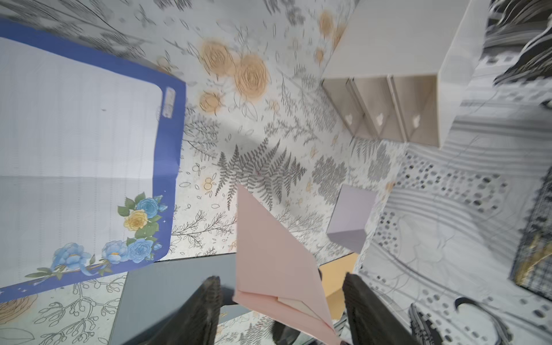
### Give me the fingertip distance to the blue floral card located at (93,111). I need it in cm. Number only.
17.5

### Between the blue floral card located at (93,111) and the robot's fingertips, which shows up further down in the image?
the robot's fingertips

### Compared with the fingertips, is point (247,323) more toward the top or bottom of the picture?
bottom

